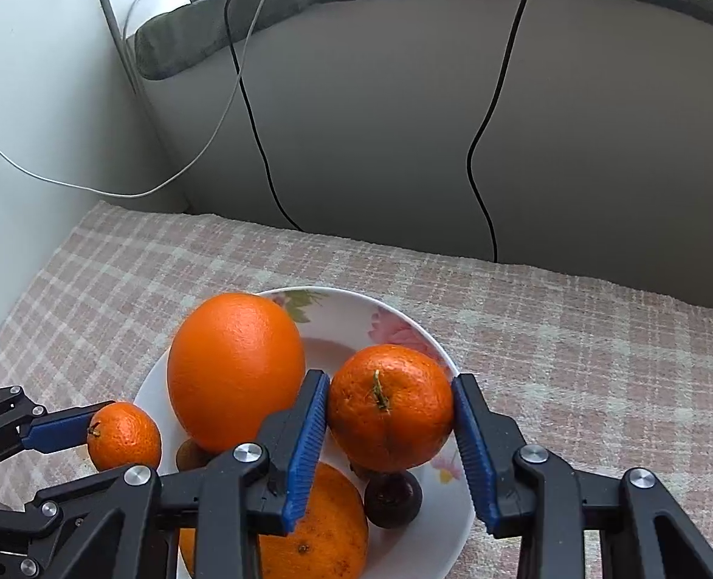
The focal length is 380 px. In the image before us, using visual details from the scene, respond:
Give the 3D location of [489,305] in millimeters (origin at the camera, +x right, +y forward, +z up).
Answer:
(79, 214, -10)

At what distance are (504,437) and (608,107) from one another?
0.883ft

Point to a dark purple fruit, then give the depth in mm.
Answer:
[392, 500], 123 mm

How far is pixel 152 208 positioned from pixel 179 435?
1.577ft

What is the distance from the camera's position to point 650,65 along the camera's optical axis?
0.171 m

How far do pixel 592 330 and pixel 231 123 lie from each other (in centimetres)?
41.6

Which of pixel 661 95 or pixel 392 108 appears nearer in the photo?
pixel 661 95

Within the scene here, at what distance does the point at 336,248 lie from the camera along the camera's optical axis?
10.68 inches

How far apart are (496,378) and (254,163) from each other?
1.227ft

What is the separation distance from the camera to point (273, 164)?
1.333 feet

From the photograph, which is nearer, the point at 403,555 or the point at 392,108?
the point at 403,555

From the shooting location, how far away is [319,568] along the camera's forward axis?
0.306ft

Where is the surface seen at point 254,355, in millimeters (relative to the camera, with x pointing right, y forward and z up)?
(-41, 144, -26)

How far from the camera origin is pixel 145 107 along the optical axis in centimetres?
45.4

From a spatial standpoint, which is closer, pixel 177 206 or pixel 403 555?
pixel 403 555

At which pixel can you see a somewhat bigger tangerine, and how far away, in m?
(389,421), 0.100 m

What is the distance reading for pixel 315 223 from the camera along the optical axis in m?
0.454

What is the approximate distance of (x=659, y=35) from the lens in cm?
15.0

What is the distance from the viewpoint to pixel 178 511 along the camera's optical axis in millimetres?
65
